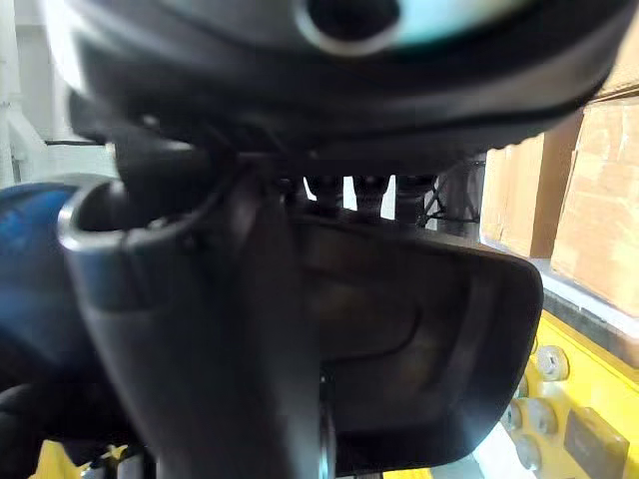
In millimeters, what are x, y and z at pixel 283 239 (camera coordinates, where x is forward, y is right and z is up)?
(65, -9, 2)

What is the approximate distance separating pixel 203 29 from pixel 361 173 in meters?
0.038

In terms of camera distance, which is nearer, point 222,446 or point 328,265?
point 222,446

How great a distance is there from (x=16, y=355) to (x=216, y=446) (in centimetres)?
8.9

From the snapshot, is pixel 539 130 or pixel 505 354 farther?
pixel 505 354

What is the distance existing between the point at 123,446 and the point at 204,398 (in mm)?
107

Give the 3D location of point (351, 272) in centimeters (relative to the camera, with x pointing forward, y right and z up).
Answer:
(12.4, 1.1, -1.0)

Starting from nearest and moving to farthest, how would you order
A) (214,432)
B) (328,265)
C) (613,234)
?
(214,432)
(328,265)
(613,234)

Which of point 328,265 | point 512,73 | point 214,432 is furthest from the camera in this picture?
point 328,265

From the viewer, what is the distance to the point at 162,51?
0.048m

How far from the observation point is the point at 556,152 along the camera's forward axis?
37.5cm

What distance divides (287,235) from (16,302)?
0.100 metres

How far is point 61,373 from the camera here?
0.352 feet

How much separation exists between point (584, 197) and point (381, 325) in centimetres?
34.4

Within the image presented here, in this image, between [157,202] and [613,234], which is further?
[613,234]

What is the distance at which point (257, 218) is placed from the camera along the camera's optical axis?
56mm

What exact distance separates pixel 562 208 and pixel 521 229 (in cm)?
7.0

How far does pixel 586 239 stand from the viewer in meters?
0.337

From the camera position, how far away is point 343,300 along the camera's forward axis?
130 mm

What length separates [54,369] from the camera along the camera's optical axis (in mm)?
107

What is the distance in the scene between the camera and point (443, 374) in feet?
0.470

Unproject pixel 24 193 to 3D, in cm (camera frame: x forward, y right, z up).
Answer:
(9.4, -9.4, 1.8)

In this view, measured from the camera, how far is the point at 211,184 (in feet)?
0.181
